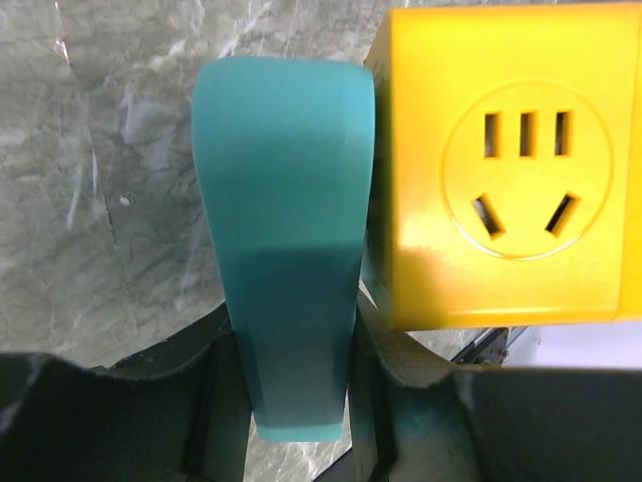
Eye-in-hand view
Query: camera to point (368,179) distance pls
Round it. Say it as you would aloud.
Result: Seven centimetres
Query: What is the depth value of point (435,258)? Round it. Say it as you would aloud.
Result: Seven centimetres
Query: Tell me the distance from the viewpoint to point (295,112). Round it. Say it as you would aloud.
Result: Six centimetres
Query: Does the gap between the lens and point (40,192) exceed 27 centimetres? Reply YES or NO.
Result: NO
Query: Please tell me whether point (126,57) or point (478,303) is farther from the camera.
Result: Point (126,57)
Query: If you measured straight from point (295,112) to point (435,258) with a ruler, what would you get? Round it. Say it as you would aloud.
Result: Four centimetres
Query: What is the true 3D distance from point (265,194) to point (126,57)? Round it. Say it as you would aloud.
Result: Twelve centimetres
